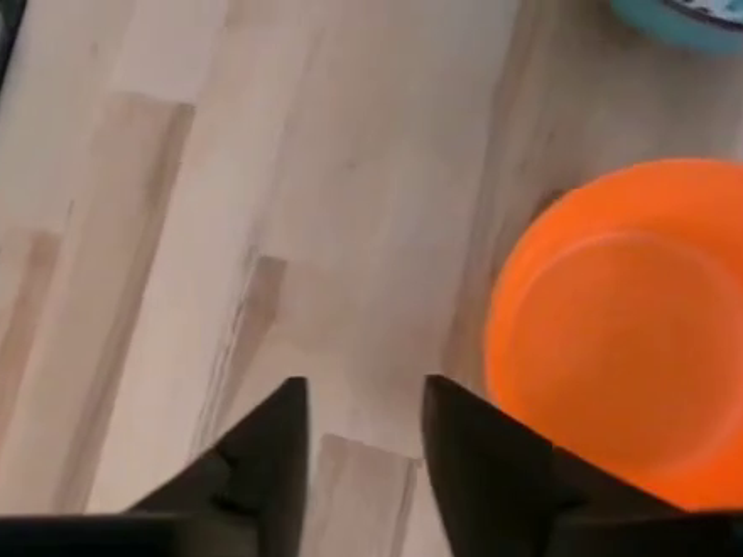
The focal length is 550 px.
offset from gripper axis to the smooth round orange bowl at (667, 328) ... Right by 12.1 cm; down by 2.4 cm
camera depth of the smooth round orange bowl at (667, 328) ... 20.4 cm
